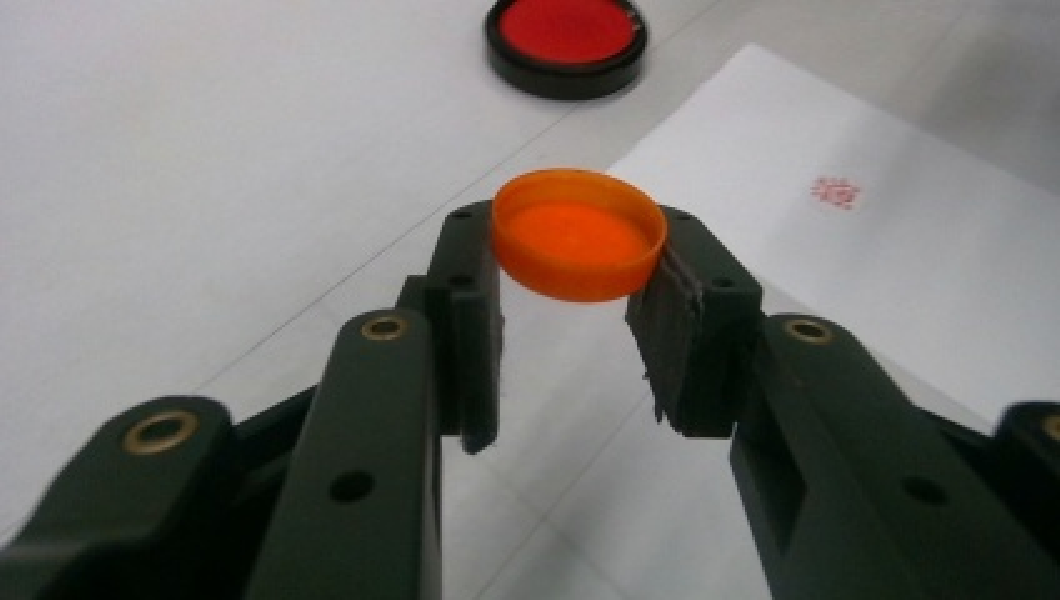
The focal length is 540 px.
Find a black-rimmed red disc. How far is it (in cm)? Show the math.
Position in the image: (568, 43)
Edge pixels: (491, 50), (643, 50)
Span in pixels = 643 - 491 = 152 px
Actual span ≈ 6.1 cm
Distance = focal length · actual span / span in pixels = 540 · 6.1 / 152 = 21.7 cm
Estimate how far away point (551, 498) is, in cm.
13.4
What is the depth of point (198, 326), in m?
0.156
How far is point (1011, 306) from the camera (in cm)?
16.9
